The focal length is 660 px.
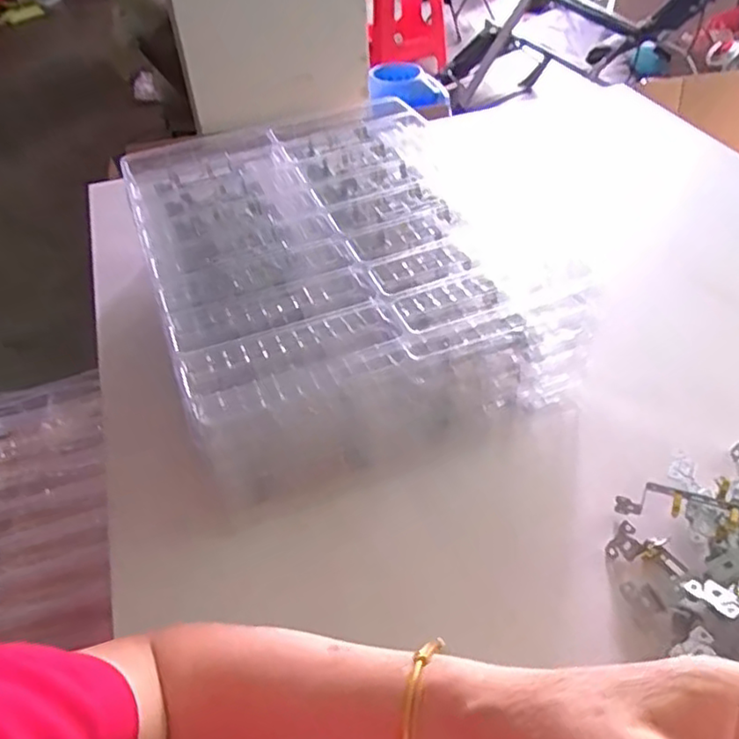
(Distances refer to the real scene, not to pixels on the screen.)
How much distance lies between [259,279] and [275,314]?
54 millimetres

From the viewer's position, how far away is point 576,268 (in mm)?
773

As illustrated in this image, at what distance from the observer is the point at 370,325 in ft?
1.81

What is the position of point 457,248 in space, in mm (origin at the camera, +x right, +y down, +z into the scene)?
(80, -110, 600)

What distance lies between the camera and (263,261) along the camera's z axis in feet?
1.98

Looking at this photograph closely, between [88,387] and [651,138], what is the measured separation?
101.6 cm

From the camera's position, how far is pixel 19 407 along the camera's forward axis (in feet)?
3.09

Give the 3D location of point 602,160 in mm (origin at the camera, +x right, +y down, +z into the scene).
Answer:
(403, -362, 1141)

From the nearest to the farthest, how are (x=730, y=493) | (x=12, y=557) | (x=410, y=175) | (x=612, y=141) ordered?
(x=730, y=493) → (x=410, y=175) → (x=12, y=557) → (x=612, y=141)

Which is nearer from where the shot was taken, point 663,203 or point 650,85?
point 663,203

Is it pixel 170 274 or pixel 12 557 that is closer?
pixel 170 274

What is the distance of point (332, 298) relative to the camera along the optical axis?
58.0 centimetres

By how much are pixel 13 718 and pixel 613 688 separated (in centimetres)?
23.7

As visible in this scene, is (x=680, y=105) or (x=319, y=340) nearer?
(x=319, y=340)

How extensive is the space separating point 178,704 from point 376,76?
2.47 meters

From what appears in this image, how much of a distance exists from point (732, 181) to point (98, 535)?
106.9cm

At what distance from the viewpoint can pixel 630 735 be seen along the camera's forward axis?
226 mm

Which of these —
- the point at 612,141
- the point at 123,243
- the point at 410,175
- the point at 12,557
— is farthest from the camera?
the point at 612,141

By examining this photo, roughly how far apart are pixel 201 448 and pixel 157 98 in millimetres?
2543

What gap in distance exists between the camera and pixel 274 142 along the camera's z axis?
2.541 ft

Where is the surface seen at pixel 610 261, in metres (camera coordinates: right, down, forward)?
(0.308, -0.138, 0.843)

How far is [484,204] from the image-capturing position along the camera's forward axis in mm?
748

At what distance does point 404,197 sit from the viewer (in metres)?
0.68
